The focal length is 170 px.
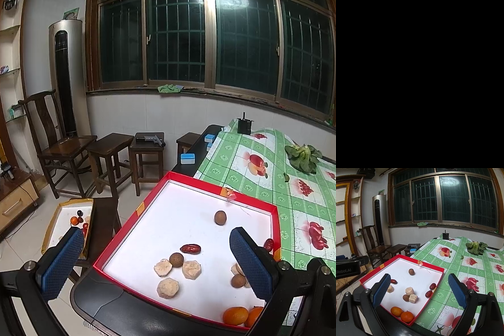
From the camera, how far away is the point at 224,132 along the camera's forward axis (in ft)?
1.90

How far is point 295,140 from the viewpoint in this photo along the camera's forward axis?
118.9 cm

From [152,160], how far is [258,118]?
1030 millimetres

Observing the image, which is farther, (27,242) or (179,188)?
(27,242)

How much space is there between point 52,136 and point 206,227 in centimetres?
149.1

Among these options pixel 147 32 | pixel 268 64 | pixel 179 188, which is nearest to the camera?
pixel 179 188

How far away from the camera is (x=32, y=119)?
1102 mm

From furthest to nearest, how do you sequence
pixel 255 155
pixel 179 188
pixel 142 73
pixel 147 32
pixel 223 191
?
pixel 142 73
pixel 147 32
pixel 255 155
pixel 179 188
pixel 223 191

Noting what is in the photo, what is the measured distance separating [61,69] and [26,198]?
1193mm

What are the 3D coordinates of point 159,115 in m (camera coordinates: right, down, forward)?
(-0.077, -0.488, 1.568)

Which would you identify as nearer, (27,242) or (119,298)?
(119,298)

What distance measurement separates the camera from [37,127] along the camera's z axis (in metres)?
1.15

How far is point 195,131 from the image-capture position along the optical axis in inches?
59.96

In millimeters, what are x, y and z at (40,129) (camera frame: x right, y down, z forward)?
(-1082, -350, 1182)

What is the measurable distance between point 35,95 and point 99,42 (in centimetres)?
95.8

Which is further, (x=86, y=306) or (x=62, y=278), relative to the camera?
(x=86, y=306)

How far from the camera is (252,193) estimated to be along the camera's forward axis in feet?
1.30

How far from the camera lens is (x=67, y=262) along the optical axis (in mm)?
70

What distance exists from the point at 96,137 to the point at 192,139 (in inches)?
32.80

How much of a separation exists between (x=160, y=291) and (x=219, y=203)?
0.22 metres

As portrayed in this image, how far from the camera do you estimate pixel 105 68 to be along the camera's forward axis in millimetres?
1636

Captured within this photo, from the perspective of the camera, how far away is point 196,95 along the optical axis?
1.37 m

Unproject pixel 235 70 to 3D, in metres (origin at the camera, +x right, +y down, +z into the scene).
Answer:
(0.601, -0.864, 1.289)
